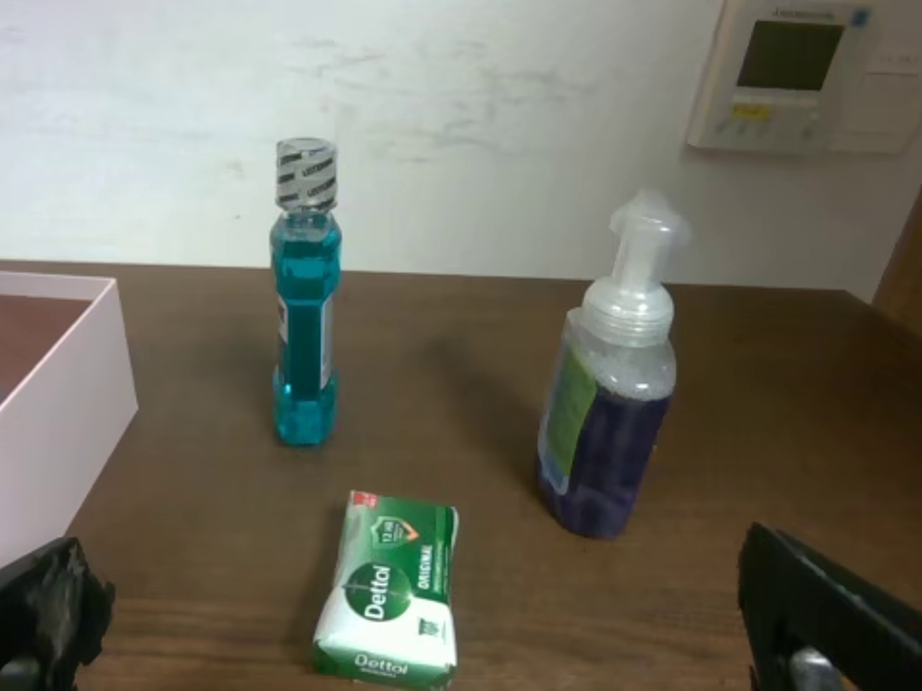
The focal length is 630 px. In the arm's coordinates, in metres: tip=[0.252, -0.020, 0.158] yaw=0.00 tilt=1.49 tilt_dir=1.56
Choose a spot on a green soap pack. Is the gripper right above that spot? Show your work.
Green soap pack: pixel (385, 634)
Going straight down, the gripper lands: below the image
Gap right in the image ~ 0.007 m
Gap up in the image ~ 0.091 m
Image right, in the arm's axes = (cos(yaw), sin(yaw)) = (cos(0.00), sin(0.00)) = (1.000, 0.000)
Image up, in the arm's axes = (-sin(yaw), cos(yaw)) = (0.000, 1.000)
Move = gap right * image right + gap up * image up = 0.007 * (1.000, 0.000) + 0.091 * (0.000, 1.000) = (0.007, 0.091) m
Target = tip + move = (0.252, -0.020) + (0.007, 0.091) = (0.259, 0.071) m
Length of the move = sqrt(0.007**2 + 0.091**2) = 0.091 m
Lined up (within 0.02 m)? 0.091 >= 0.02, so no
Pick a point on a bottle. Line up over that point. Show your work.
Bottle: pixel (615, 377)
Going straight down, the gripper lands: below the image
Gap right in the image ~ 0.111 m
Gap up in the image ~ 0.184 m
Image right, in the arm's axes = (cos(yaw), sin(yaw)) = (cos(0.00), sin(0.00)) = (1.000, 0.000)
Image up, in the arm's axes = (-sin(yaw), cos(yaw)) = (0.000, 1.000)
Move = gap right * image right + gap up * image up = 0.111 * (1.000, 0.000) + 0.184 * (0.000, 1.000) = (0.111, 0.184) m
Target = tip + move = (0.252, -0.020) + (0.111, 0.184) = (0.363, 0.164) m
Length of the move = sqrt(0.111**2 + 0.184**2) = 0.215 m
Already lined up (within 0.02 m)? 0.215 >= 0.02, so no
